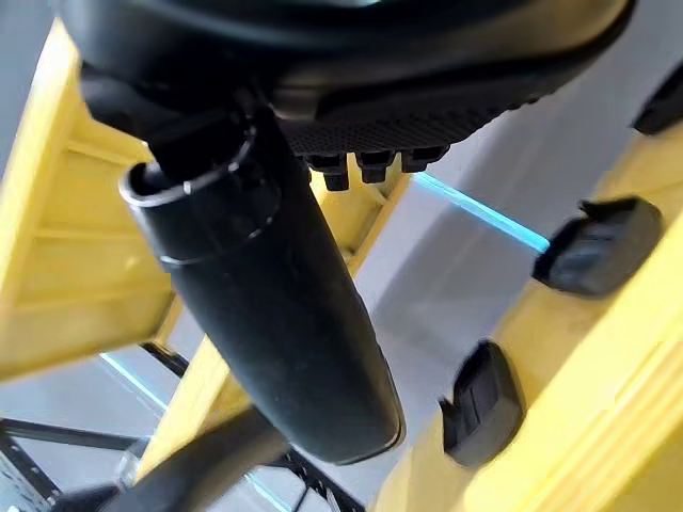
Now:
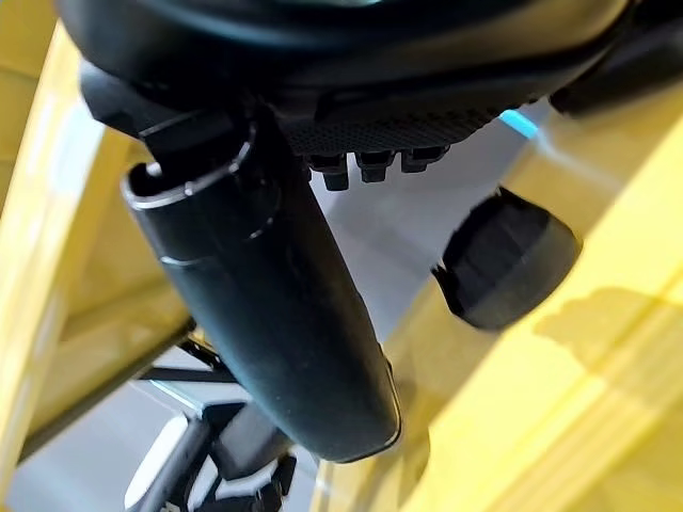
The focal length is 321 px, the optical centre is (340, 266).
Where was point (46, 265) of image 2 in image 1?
[189, 424]
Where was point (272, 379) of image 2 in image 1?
on the gripper
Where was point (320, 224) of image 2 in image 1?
on the gripper
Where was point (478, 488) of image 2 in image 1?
out of view
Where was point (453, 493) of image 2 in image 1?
out of view
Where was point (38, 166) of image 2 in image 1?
[193, 369]
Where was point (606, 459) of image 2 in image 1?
out of view
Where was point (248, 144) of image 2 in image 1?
on the gripper
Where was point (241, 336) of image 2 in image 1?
on the gripper
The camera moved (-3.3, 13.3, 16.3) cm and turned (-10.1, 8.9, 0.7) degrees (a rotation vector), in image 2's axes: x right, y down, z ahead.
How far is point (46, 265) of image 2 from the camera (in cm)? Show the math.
Match in image 1: (189, 424)
Lens distortion: small
Corrected for the turn = (189, 424) rotated by (10.1, -8.9, -0.7) degrees = (138, 371)
Disparity in y = 371 - 265 = 106 px
Pixels from centre = 371 - 266 = 105 px
Depth = (focal length * move down - pixels from centre * move ahead) / disparity = (321 * 13.3 - 105 * 16.3) / 106 = (4269.3 - 1711.5) / 106 = 2557.8 / 106 = 24.1 cm
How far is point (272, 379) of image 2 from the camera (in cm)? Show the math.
Match in image 1: it moves with the camera, so can't triangulate
Depth ≈ 7.3 cm
